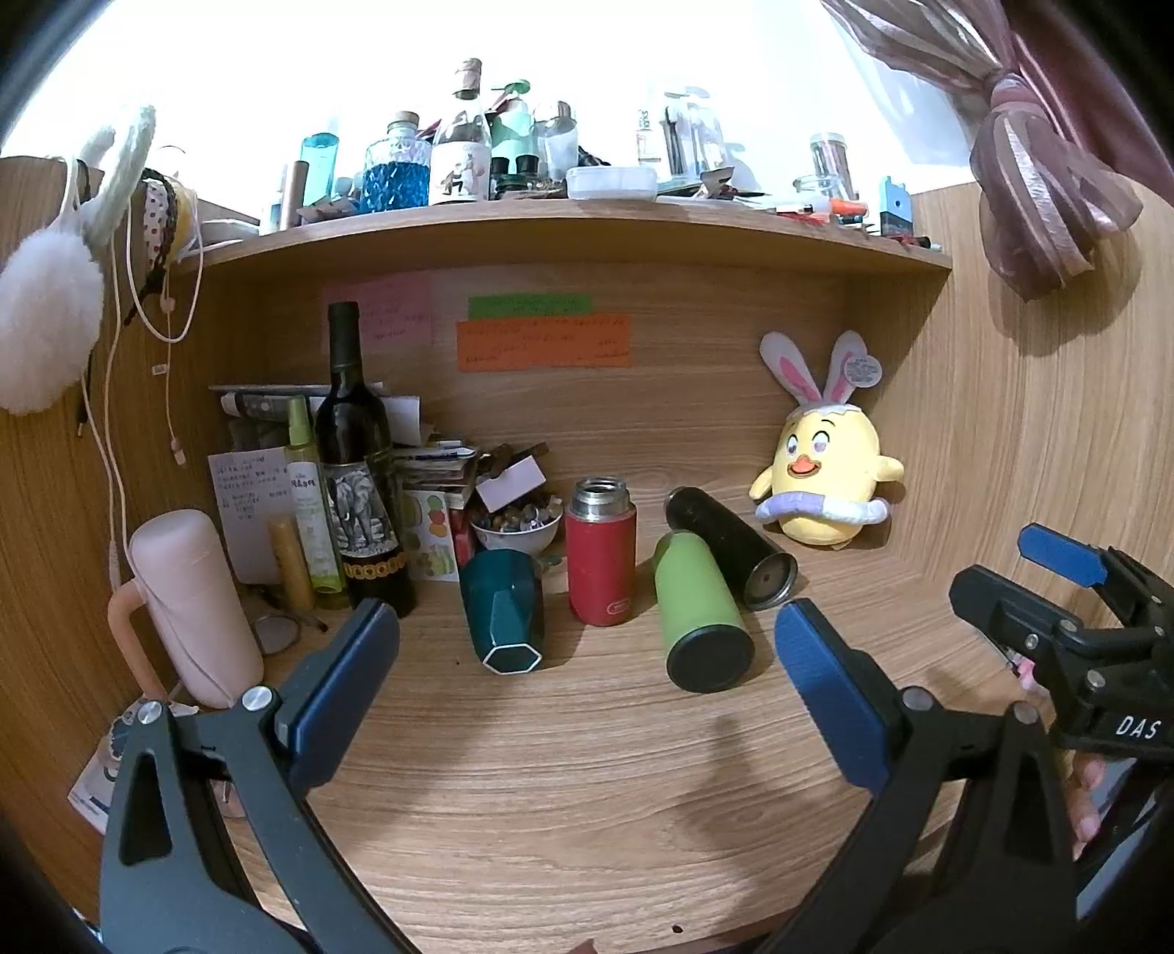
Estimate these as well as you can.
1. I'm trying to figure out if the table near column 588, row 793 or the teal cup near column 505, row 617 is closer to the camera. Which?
The table is in front.
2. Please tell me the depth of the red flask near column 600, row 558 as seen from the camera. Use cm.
About 37 centimetres from the camera.
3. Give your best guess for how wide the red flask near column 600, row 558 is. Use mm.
Close to 60 millimetres.
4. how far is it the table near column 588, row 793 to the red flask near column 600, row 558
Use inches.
Estimated: 8 inches.
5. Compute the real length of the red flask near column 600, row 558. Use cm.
It's about 14 centimetres long.
